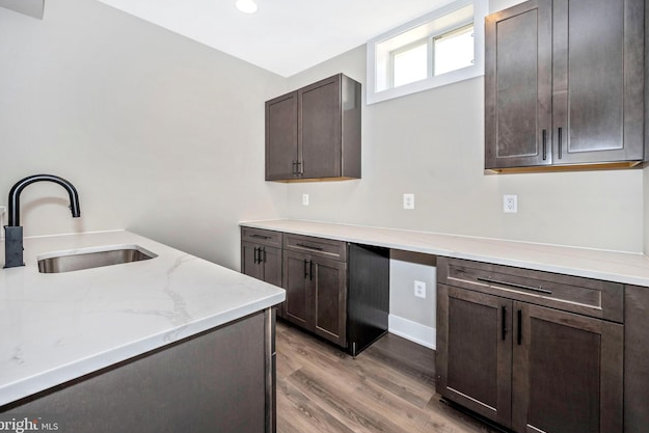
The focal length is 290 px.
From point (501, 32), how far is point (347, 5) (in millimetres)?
1104

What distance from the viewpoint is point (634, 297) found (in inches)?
43.1

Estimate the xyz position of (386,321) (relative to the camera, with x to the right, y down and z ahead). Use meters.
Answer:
(0.54, 0.91, 2.52)

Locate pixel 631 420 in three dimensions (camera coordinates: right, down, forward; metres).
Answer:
(1.17, 0.78, 1.11)

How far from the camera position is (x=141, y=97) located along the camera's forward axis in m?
2.25

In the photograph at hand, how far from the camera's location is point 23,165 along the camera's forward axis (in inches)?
69.8

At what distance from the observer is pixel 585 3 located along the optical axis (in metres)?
1.35

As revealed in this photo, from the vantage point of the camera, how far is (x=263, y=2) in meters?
2.07

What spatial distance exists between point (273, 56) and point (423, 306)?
2712mm

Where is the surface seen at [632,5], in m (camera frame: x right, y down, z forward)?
(1.33, -0.91, 1.25)

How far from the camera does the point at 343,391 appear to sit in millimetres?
1755

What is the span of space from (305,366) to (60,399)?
172 cm

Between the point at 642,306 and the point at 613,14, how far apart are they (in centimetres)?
126

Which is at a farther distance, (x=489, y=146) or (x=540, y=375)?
(x=489, y=146)

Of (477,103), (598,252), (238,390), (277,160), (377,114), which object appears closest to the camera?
(238,390)

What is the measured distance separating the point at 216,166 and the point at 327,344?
6.19 ft

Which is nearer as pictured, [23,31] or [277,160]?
[23,31]

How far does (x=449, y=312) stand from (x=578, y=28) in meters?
1.52

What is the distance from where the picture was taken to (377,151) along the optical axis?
99.7 inches

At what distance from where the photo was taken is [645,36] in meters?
1.23

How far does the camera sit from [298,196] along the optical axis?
10.7 feet

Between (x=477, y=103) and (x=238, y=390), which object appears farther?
(x=477, y=103)

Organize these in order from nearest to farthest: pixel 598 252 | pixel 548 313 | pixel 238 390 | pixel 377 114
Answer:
pixel 238 390
pixel 548 313
pixel 598 252
pixel 377 114
